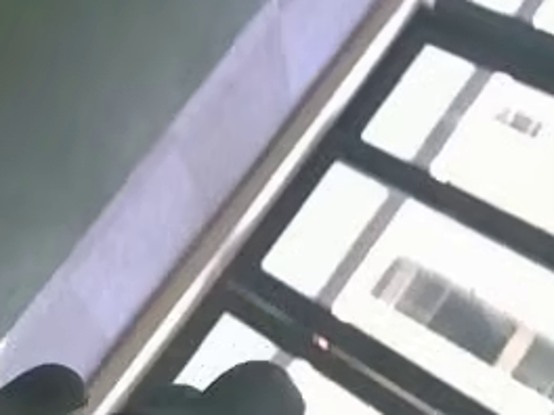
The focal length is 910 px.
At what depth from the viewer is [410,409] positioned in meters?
2.582

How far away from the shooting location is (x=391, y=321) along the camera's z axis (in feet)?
8.851

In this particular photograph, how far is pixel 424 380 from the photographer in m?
2.612

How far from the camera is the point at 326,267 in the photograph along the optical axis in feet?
9.084

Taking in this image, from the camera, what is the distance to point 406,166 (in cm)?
282.1

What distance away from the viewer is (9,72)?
408 millimetres

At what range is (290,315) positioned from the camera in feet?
8.811
